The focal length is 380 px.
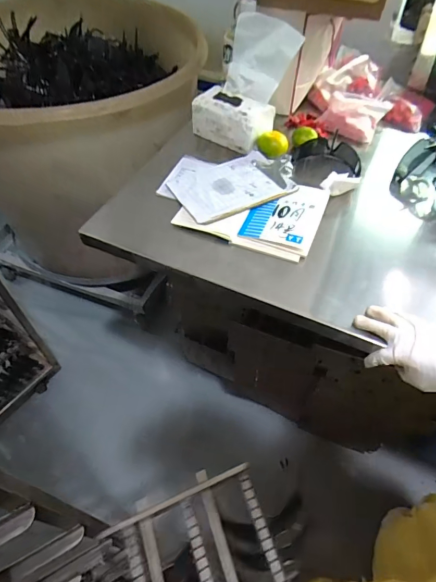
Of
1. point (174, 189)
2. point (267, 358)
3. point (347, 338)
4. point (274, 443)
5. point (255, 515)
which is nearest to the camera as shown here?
point (255, 515)

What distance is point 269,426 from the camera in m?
1.26

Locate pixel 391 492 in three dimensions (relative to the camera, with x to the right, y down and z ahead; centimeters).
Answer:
(53.4, 62.0, 112.6)

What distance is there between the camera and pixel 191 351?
1.22 meters

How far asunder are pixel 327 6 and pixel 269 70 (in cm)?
17.3

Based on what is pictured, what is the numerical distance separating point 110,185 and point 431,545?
1120 millimetres

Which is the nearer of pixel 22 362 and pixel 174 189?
pixel 174 189

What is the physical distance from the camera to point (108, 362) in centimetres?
141.2

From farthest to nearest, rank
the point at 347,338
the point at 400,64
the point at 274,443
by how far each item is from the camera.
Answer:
the point at 274,443 → the point at 400,64 → the point at 347,338

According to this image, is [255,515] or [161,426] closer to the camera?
[255,515]

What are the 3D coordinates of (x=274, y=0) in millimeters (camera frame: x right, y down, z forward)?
(112, -558, 757)

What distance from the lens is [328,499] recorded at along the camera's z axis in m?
1.13

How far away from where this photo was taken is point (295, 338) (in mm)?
786

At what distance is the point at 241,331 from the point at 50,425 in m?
0.80

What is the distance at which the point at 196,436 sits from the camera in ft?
4.17

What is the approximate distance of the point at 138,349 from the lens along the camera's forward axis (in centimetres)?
143.6

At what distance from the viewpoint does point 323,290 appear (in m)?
1.19

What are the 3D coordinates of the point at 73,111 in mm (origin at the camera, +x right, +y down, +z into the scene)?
(-351, -438, 979)

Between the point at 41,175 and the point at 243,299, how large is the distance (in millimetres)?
754

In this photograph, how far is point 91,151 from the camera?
41.09 inches

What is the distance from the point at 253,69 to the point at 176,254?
41.0 centimetres

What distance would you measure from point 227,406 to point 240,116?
3.012 feet
